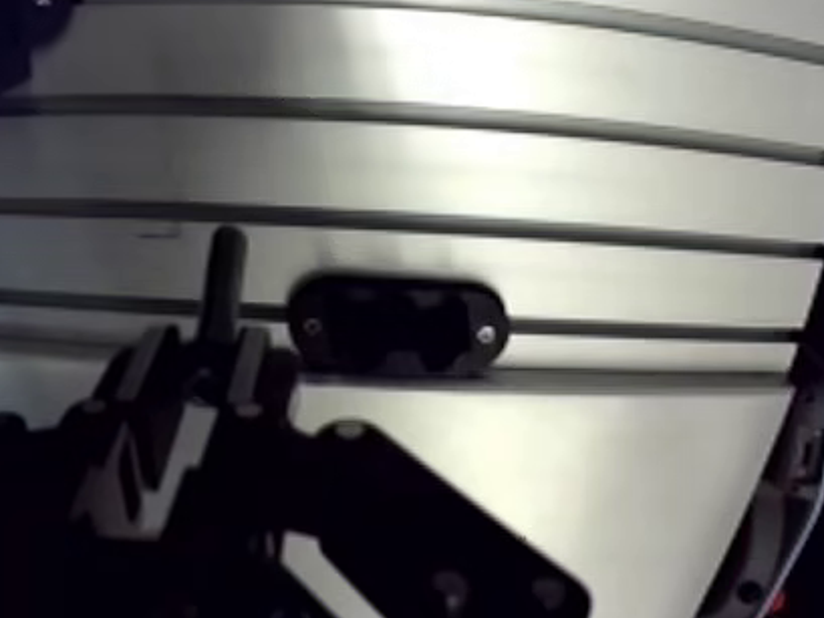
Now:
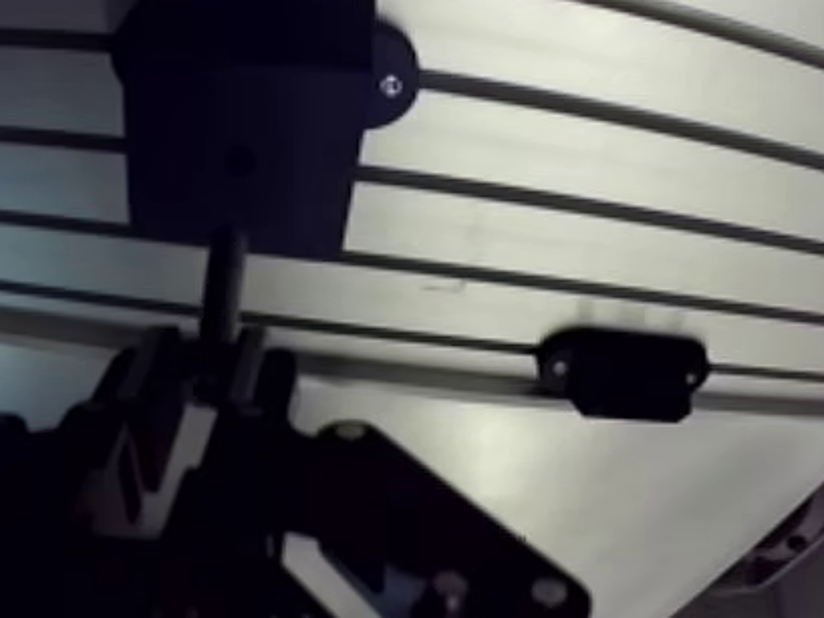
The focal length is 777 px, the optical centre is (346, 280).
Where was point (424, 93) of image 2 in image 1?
[85, 8]
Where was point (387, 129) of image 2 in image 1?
[55, 50]
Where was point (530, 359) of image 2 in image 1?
[281, 322]
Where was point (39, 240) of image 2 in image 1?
out of view
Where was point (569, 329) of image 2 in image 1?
[312, 277]
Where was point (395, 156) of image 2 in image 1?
[70, 80]
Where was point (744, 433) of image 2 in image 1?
[602, 420]
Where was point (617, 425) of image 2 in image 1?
[419, 414]
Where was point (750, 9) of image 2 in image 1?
out of view
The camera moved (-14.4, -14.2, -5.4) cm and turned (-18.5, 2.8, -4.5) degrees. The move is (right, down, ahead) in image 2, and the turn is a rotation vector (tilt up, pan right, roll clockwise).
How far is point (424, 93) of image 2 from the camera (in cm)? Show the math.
In image 1: (85, 8)
Lens distortion: too large to triangulate
Estimated depth: about 29.8 cm
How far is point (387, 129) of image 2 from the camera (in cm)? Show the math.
In image 1: (55, 50)
Lens distortion: too large to triangulate
Estimated depth: about 31.1 cm
